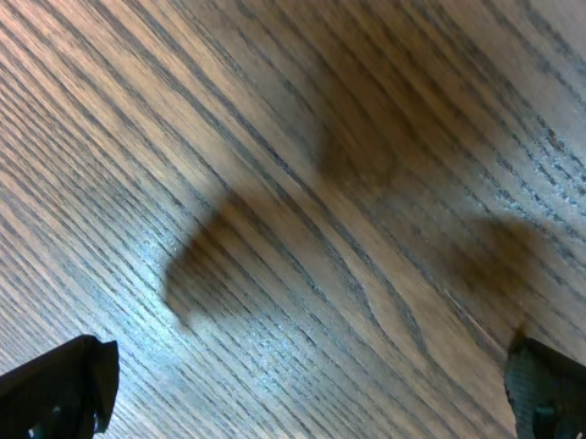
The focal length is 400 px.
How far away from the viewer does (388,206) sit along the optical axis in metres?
0.092

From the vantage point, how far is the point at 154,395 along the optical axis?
0.407 ft

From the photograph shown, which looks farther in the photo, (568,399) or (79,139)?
(79,139)

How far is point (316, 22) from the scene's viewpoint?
0.274ft

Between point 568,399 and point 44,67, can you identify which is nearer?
point 568,399

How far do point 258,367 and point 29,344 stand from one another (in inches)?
3.00

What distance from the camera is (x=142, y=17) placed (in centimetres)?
9.0

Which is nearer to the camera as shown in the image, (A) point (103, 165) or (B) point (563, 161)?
(B) point (563, 161)

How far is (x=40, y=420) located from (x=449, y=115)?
0.100 metres

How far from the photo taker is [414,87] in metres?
0.084

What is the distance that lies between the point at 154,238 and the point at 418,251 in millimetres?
68

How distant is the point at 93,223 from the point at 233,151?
0.152ft

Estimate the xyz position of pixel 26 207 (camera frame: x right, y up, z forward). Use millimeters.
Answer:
(-75, 3, 112)

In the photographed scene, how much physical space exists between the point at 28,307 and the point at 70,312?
0.048 feet

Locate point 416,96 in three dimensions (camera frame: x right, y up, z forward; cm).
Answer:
(2.6, 2.6, 8.4)

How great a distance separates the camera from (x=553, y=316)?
0.304 feet

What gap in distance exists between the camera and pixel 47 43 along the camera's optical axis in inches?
3.79

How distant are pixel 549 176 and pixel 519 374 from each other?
0.045 metres

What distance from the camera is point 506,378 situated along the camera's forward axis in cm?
9.5

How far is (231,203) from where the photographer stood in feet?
0.327

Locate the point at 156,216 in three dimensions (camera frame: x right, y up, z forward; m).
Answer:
(-0.036, 0.001, 0.105)
